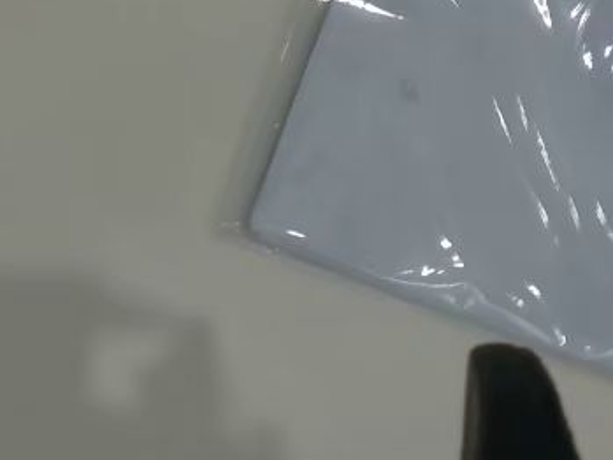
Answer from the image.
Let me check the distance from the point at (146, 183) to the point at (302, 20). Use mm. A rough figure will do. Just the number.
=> 96
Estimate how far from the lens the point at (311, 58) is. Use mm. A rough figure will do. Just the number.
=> 446
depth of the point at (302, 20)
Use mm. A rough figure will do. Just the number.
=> 449
